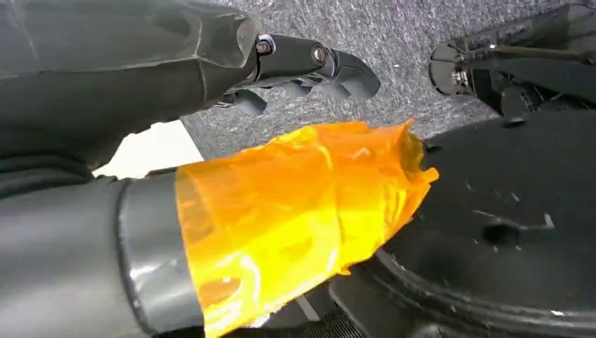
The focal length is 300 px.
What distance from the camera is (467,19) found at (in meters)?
0.521

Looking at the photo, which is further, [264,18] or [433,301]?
[264,18]

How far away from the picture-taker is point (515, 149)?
106 mm

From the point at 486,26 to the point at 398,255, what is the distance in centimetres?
57.8

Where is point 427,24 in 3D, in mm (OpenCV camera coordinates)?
(234, -273, 561)

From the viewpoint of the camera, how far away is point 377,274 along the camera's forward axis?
0.095 metres

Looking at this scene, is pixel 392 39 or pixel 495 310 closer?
pixel 495 310

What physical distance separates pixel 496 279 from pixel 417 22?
607 mm

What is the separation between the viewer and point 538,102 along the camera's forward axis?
0.948ft

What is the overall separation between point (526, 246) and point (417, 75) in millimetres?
612

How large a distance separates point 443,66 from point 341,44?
225 mm

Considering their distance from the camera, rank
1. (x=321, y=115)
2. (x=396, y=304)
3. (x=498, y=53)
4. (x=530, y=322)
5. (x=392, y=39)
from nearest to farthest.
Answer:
(x=530, y=322) < (x=396, y=304) < (x=498, y=53) < (x=392, y=39) < (x=321, y=115)

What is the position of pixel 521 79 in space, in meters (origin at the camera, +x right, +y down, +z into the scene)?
(0.235, -0.098, 0.320)

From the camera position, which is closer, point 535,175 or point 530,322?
point 530,322

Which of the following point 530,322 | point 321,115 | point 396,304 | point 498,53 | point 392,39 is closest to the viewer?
point 530,322

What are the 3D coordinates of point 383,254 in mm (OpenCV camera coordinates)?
(26, 27, 96)

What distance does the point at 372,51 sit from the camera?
64.2 centimetres

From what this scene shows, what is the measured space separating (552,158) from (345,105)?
2.181 ft

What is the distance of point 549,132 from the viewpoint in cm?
10.8

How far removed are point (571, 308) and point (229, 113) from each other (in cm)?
96.7

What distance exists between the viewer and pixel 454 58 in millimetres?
543

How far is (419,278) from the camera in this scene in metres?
0.083

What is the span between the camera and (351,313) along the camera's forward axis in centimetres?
9.2
